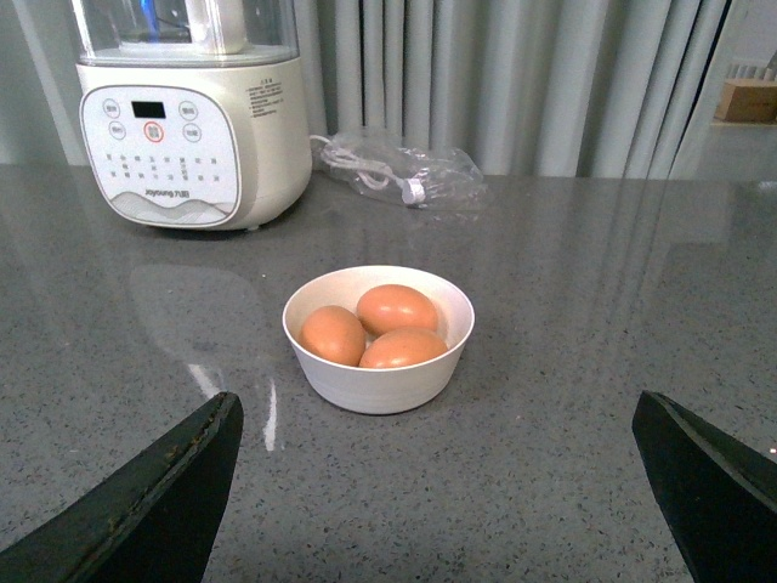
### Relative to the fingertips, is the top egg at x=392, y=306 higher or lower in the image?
higher

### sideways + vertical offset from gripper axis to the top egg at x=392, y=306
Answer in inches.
0.3 in to the left, then 3.9 in down

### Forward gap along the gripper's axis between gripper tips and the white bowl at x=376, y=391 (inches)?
approximately 5.1 in

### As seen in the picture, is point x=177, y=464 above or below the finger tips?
below

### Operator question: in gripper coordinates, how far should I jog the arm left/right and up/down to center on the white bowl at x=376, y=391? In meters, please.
0.015 m to the left, then 0.110 m down

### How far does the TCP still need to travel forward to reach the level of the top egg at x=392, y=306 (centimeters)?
approximately 20.2 cm

